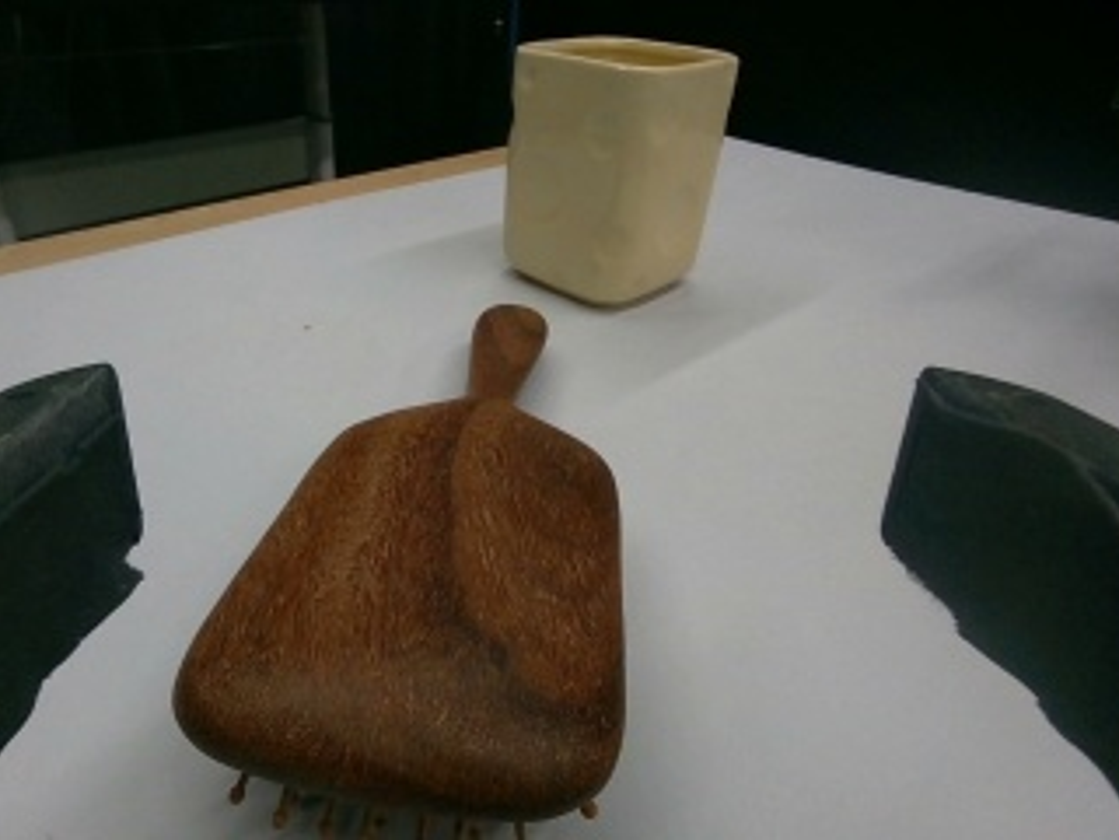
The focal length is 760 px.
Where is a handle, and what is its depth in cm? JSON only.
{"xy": [512, 323], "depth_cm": 30.0}
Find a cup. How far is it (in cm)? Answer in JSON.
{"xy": [620, 96], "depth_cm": 31.2}
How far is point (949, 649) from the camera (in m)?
0.205
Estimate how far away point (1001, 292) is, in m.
0.408
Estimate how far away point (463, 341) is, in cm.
34.2
